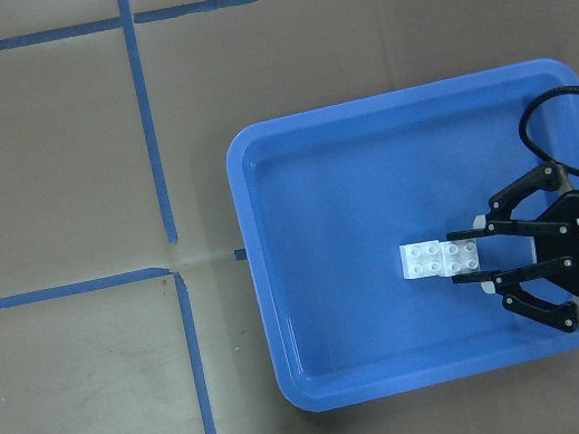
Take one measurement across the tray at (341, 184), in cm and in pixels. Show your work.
True size ≈ 26.6 cm
Opposite edges: (395, 92), (461, 377)
Size in the image = √((461 − 395)² + (377 − 92)²) = 293 px
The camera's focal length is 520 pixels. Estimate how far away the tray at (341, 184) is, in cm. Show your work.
Distance = focal length × true size ÷ size in the image = 520 × 26.6 ÷ 293 = 47.2 cm
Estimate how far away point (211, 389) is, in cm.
49.5
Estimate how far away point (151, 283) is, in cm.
49.4
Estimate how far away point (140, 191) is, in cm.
49.4
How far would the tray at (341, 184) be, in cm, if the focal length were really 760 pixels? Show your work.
Distance = focal length × true size ÷ size in the image = 760 × 26.6 ÷ 293 = 69.0 cm
